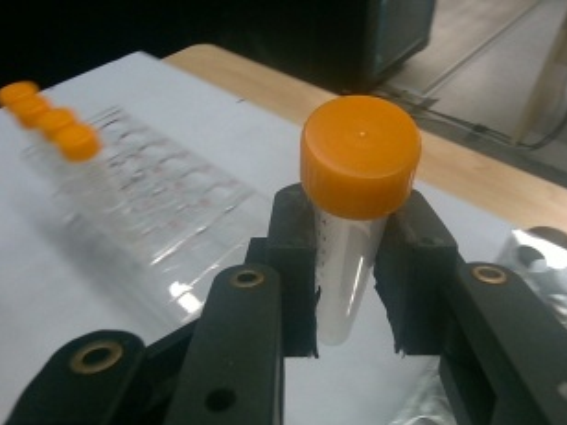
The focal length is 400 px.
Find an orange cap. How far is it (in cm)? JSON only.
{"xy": [361, 133], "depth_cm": 6.1}
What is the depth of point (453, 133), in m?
1.608
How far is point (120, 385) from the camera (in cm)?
5.2
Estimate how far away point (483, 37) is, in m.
2.233
